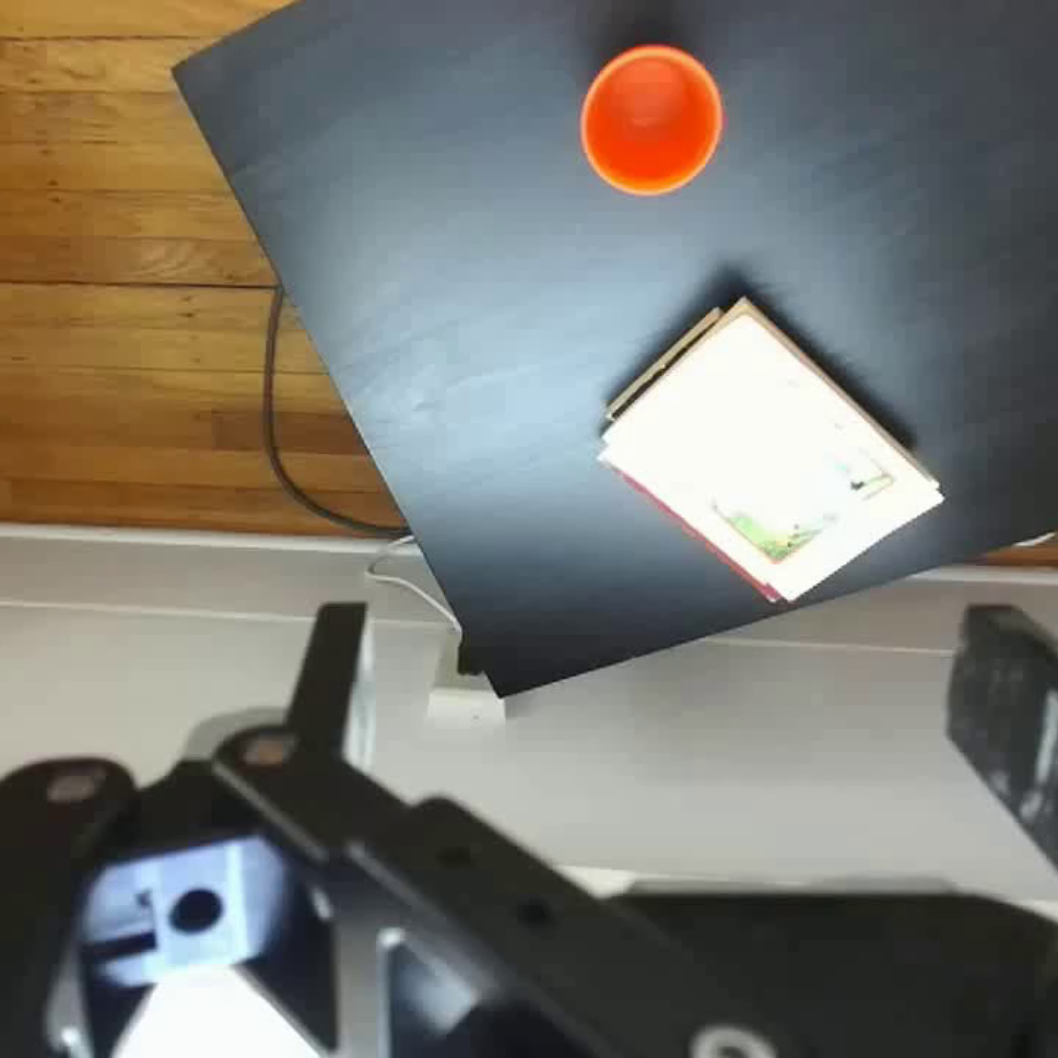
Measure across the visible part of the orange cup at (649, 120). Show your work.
Real size ≈ 8.2 cm
Edges: (581, 120), (722, 120)
Size in pixels = 722 − 581 = 141 px
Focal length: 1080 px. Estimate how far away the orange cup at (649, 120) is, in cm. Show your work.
Distance = focal length × real size ÷ size in pixels = 1080 × 8.2 ÷ 141 = 62.8 cm
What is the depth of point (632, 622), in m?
0.88
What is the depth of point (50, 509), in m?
1.45
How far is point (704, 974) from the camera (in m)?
0.07
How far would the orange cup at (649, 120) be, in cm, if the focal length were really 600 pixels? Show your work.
Distance = focal length × real size ÷ size in pixels = 600 × 8.2 ÷ 141 = 34.9 cm
